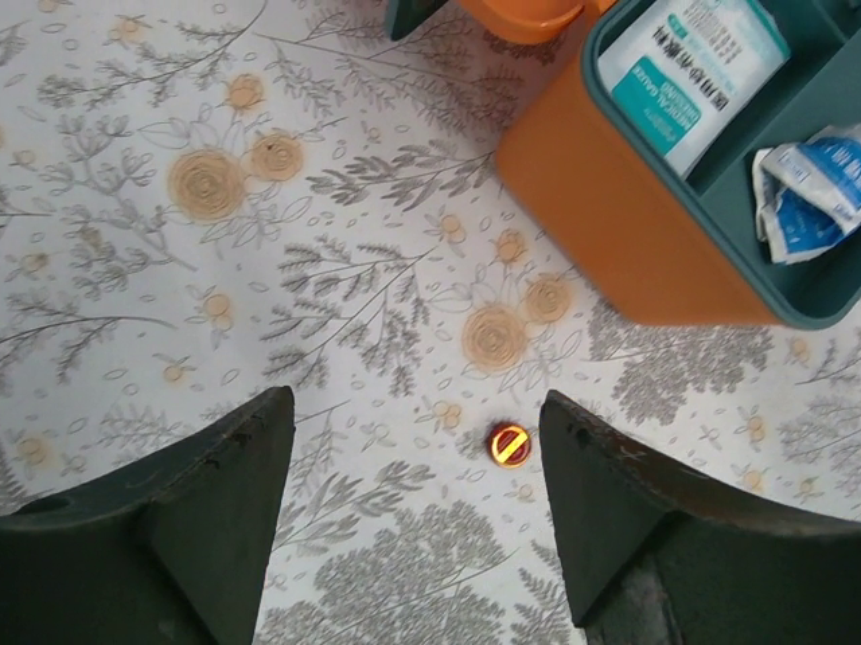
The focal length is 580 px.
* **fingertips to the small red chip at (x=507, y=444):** 20 cm
